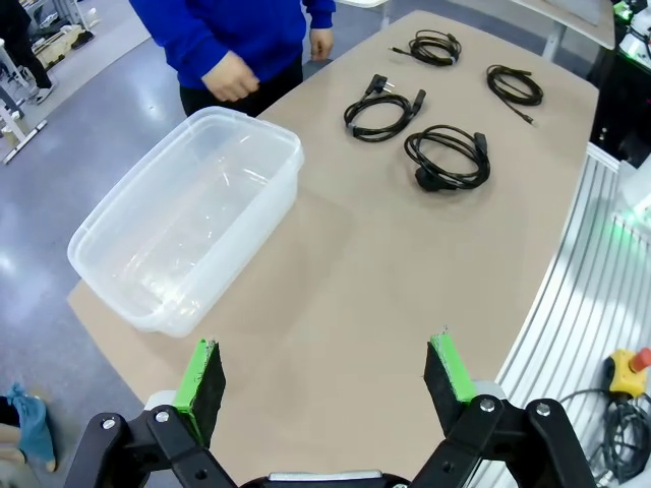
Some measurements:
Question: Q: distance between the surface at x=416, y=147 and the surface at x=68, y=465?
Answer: around 68.7 in

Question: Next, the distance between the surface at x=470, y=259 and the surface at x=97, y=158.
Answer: around 91.2 in

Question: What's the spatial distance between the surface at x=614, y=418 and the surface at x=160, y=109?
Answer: around 104.4 in

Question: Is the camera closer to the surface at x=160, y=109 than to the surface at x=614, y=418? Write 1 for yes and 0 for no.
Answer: 0

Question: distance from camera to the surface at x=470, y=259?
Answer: around 20.2 in

